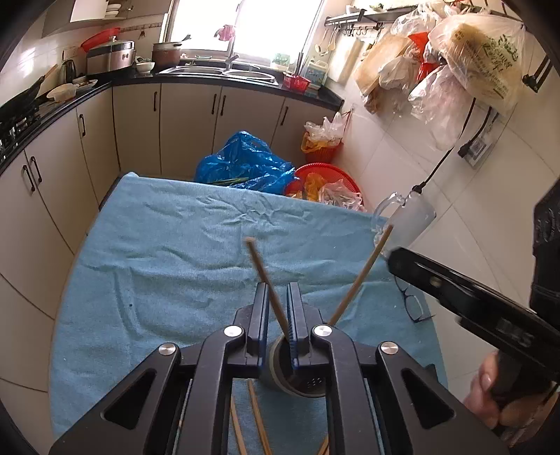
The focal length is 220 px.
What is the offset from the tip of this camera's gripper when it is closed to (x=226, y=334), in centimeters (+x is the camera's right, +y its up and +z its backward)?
(-2.1, -0.5, 5.3)

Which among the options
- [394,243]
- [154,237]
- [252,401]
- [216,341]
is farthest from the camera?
[394,243]

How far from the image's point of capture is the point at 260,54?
1.248 meters

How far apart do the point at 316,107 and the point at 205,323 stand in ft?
4.168

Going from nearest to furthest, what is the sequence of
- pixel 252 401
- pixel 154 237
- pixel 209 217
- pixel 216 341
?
pixel 216 341
pixel 252 401
pixel 154 237
pixel 209 217

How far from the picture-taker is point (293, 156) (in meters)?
1.378

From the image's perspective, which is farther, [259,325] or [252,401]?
[252,401]

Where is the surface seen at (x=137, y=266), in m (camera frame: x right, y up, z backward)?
(-0.216, -0.050, -0.277)

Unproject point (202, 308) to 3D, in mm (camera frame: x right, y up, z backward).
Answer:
(-106, -104, -275)

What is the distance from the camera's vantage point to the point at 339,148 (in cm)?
112.9

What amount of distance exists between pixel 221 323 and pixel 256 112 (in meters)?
1.188

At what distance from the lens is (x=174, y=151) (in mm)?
1232

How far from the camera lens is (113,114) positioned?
0.913m

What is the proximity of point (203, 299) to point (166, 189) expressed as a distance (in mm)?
249

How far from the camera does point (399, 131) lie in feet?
2.189

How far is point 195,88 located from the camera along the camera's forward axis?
0.940 meters

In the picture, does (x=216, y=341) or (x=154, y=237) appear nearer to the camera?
(x=216, y=341)

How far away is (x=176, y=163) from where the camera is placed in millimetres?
1305

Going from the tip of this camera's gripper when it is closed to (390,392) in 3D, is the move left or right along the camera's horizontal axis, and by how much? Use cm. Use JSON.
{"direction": "right", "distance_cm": 3.6}

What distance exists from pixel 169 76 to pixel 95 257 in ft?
3.744

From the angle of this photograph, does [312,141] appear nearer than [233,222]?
No

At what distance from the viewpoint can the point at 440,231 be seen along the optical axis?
0.504 m

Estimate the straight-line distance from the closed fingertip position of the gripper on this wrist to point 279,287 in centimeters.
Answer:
20.9

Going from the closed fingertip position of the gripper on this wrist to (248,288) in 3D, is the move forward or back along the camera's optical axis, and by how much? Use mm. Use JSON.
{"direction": "forward", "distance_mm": 186}

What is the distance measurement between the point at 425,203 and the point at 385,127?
53.5 cm

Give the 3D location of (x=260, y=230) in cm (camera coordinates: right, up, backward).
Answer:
(-3.4, 0.6, -39.9)

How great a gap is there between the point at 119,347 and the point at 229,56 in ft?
5.496
